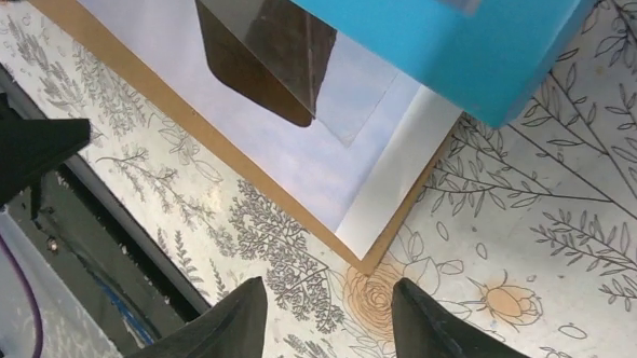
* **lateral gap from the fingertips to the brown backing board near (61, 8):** left 0.150 m
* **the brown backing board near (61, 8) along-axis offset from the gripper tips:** 0.180 m
